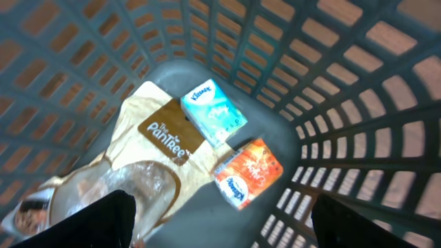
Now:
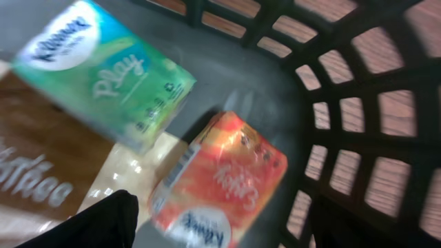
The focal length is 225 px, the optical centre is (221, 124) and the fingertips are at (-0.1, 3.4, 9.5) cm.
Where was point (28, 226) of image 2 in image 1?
[166, 161]
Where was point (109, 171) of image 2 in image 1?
[200, 151]
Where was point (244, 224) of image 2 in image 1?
[255, 193]
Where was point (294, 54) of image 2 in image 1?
[295, 120]
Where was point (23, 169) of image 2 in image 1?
[170, 138]
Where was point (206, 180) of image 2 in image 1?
[242, 165]
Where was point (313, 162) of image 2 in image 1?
[296, 174]
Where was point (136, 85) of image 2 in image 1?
[224, 117]
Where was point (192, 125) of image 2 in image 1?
[238, 143]
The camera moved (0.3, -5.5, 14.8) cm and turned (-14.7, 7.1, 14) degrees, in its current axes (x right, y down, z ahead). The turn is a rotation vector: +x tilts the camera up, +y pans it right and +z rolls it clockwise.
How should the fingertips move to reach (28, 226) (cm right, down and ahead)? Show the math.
Same point in image 1: (166, 161)
Lens distortion: small
With the camera's turn undone = (166, 161) rotated by (14.7, -7.1, -14) degrees = (141, 120)
Parallax in x = 141 − 28 = 113 px
Pixels from centre = 141 − 221 = -80 px
Depth = (focal length × move right − pixels from centre × move ahead) ÷ parallax = (225 × 0.3 − (-80) × 14.8) ÷ 113 = (67.5 − (-1184)) ÷ 113 = 1251.5 ÷ 113 = 11.1 cm
Right of the camera ≈ -9.7 cm
Down from the camera ≈ 5.1 cm
Offset = (right, down, depth) − fingertips = (-9.7, 5.1, 11.1) − (-0.1, 3.4, 9.5) = (-9.6, 1.7, 1.6) cm
Between the fingers? no
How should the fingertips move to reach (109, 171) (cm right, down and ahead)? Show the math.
Same point in image 1: (200, 151)
Lens distortion: small
With the camera's turn undone = (200, 151) rotated by (14.7, -7.1, -14) degrees = (172, 101)
Parallax in y = 101 − 171 = -70 px
Pixels from centre = 101 − 124 = -23 px
Depth = (focal length × move down − pixels from centre × move ahead) ÷ parallax = (225 × (-5.5) − (-23) × 14.8) ÷ (-70) = (-1237.5 − (-340.4)) ÷ (-70) = -897.1 ÷ (-70) = 12.8 cm
Right of the camera = (x − centre x) × depth ÷ focal length = (109 − 221) × 12.8 ÷ 225 = -6.4 cm
Down from the camera = (y − centre y) × depth ÷ focal length = (171 − 124) × 12.8 ÷ 225 = 2.7 cm
Offset = (right, down, depth) − fingertips = (-6.4, 2.7, 12.8) − (-0.1, 3.4, 9.5) = (-6.3, -0.7, 3.3) cm
Between the fingers? no
